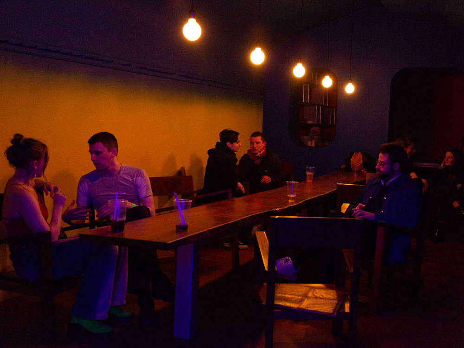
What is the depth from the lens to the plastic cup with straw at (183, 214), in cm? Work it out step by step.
Edges: (176, 194), (176, 229)
Real size across the line of sight ≈ 18.7 cm
Size in pixels = 229 - 194 = 35 px
Focal length ≈ 450 px
Distance from the camera = focal length · real size / size in pixels = 450 · 18.7 / 35 = 240.4 cm
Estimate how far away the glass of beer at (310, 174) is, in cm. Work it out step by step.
Edges: (310, 166), (310, 182)
Real size across the line of sight ≈ 17.1 cm
Size in pixels = 182 - 166 = 16 px
Distance from the camera = focal length · real size / size in pixels = 450 · 17.1 / 16 = 480.9 cm
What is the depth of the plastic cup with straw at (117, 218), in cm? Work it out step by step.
Edges: (117, 199), (119, 232)
Real size across the line of sight ≈ 17.1 cm
Size in pixels = √((119 - 117)² + (232 - 199)²) = 33 px
Distance from the camera = focal length · real size / size in pixels = 450 · 17.1 / 33 = 233.2 cm
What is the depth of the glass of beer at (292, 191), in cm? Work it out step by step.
Edges: (292, 181), (292, 202)
Real size across the line of sight ≈ 16.9 cm
Size in pixels = 202 - 181 = 21 px
Distance from the camera = focal length · real size / size in pixels = 450 · 16.9 / 21 = 362.1 cm
